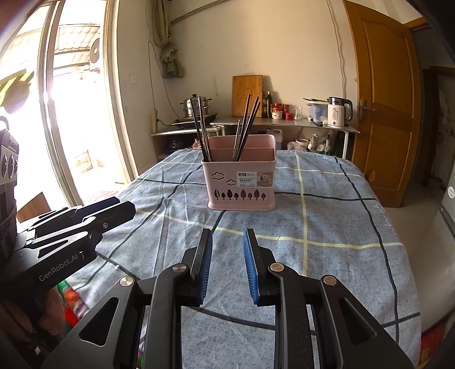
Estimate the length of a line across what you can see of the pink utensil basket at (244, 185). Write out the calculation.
Real span ≈ 13.9 cm
Edges: (204, 172), (274, 172)
Span in pixels = 274 - 204 = 70 px
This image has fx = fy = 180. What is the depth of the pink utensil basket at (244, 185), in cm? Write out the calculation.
Distance from the camera = focal length · real span / span in pixels = 180 · 13.9 / 70 = 35.7 cm
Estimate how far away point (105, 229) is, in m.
0.117
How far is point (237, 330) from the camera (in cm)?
16.1
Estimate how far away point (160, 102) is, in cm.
156.7
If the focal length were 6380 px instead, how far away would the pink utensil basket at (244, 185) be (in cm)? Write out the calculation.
Distance from the camera = focal length · real span / span in pixels = 6380 · 13.9 / 70 = 1266.9 cm
